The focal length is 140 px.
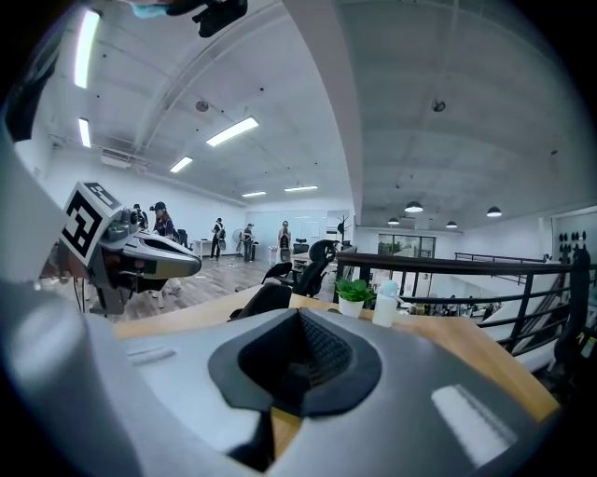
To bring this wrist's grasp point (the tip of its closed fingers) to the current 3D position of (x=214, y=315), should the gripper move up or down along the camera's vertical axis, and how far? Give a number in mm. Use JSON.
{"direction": "down", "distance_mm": 267}

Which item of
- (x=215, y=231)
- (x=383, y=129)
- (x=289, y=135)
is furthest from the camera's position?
(x=215, y=231)

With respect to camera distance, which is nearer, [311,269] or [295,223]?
[311,269]

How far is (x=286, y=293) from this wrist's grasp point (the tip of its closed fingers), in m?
0.272

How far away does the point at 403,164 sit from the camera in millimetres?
3518

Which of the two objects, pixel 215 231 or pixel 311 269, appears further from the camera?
pixel 215 231

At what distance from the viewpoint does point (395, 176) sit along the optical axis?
4271 millimetres

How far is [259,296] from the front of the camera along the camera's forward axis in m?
0.303

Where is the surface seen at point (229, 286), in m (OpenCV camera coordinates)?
(-1.523, 1.071, 2.821)

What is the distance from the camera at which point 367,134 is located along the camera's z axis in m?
2.766

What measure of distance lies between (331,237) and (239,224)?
442.2cm

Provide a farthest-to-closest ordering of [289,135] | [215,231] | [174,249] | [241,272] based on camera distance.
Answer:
[215,231]
[241,272]
[289,135]
[174,249]

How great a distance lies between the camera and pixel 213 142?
218.8 centimetres

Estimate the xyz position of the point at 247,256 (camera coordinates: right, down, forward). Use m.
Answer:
(-2.208, 0.824, 5.891)

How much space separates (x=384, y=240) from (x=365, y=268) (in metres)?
6.801

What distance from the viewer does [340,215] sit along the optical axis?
5.499 meters

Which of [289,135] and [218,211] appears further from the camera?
[218,211]

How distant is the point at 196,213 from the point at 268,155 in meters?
3.773

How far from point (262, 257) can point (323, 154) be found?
15.387ft

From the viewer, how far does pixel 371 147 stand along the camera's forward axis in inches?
125.47

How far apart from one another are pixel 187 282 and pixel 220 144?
3840 mm

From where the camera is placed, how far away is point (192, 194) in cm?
488.0

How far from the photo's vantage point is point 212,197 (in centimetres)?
557.5

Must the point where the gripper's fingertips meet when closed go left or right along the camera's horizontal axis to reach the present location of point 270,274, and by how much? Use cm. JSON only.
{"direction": "left", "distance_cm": 32.1}

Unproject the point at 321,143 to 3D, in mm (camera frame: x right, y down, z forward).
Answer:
(621, -2587, 3397)

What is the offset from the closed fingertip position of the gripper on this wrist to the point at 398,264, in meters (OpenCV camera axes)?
(0.572, 0.096, 0.585)

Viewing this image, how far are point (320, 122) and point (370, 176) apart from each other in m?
2.953
